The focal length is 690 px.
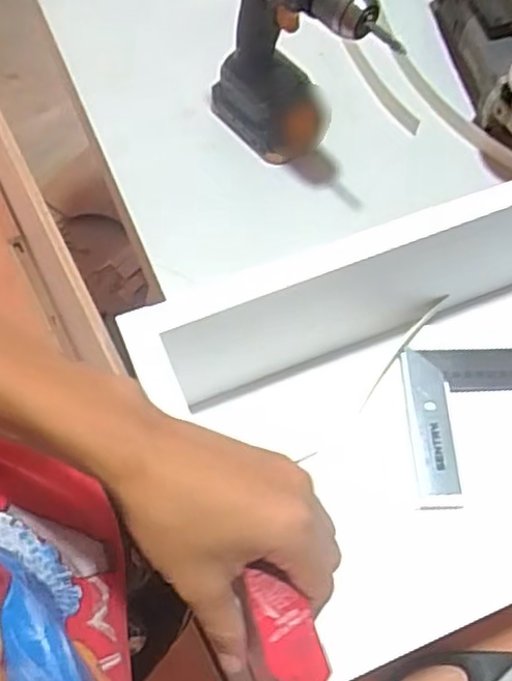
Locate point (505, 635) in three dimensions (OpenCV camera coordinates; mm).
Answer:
(190, 226, 515)

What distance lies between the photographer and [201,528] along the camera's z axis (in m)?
0.323

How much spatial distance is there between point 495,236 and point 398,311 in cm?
10.0

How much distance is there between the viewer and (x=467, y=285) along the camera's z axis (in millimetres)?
600

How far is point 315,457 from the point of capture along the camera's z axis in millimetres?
553

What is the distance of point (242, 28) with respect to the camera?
0.720m

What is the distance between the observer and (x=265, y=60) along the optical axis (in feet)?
2.387

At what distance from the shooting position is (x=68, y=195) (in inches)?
67.66

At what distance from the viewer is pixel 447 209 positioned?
1.614ft

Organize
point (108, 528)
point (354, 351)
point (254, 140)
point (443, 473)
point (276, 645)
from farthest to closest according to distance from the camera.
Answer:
point (254, 140), point (354, 351), point (443, 473), point (108, 528), point (276, 645)

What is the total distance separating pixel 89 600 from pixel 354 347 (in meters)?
0.304

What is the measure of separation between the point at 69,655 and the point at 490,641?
319 mm

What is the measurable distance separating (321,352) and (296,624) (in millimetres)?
295

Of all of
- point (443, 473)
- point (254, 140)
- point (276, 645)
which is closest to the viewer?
point (276, 645)

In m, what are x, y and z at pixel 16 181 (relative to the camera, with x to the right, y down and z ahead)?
(-0.512, -0.338, 1.484)

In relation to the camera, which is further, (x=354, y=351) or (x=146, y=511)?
(x=354, y=351)

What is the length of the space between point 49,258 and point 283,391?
1.125 m

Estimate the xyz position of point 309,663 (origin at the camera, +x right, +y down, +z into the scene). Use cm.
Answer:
(2.5, 15.1, 31.3)

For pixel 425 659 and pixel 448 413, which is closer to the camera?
pixel 425 659

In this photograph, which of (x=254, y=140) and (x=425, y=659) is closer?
(x=425, y=659)

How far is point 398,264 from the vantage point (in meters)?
0.505

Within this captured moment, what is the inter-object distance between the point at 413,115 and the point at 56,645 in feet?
2.105

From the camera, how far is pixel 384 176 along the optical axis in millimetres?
802
